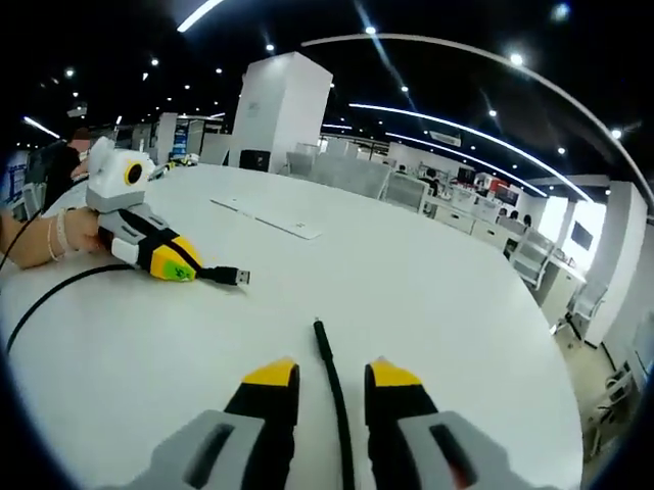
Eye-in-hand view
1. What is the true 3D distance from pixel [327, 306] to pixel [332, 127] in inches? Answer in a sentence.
Going straight from pixel [327, 306] to pixel [332, 127] covers 238 in.
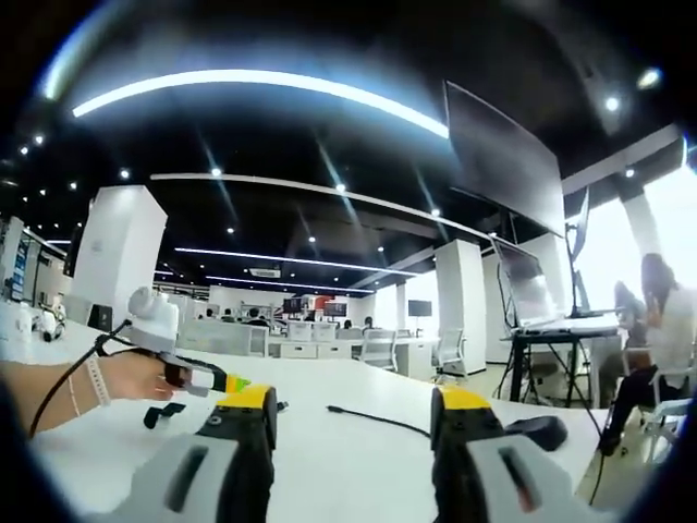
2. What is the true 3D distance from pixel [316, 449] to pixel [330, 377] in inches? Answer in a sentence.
Going straight from pixel [316, 449] to pixel [330, 377] covers 20 in.
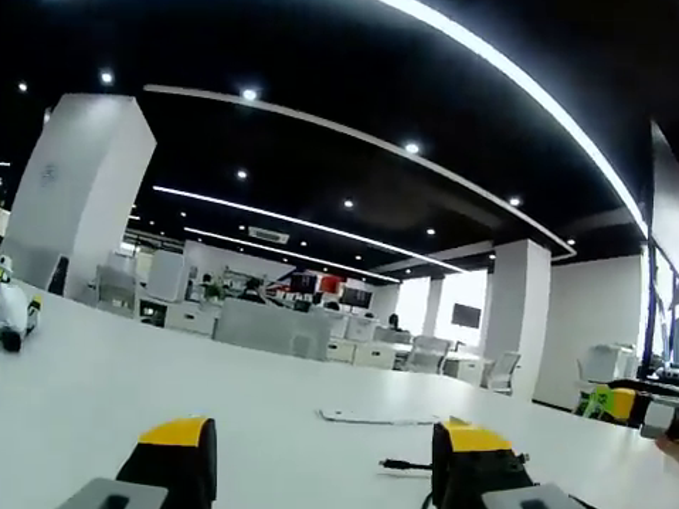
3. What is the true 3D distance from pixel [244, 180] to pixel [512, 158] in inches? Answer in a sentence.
Going straight from pixel [244, 180] to pixel [512, 158] covers 152 in.
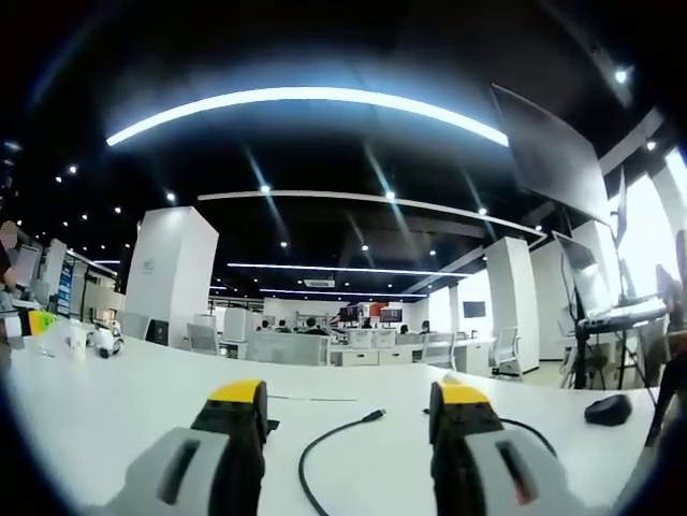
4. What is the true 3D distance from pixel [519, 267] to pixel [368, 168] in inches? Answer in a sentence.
Going straight from pixel [519, 267] to pixel [368, 168] covers 125 in.
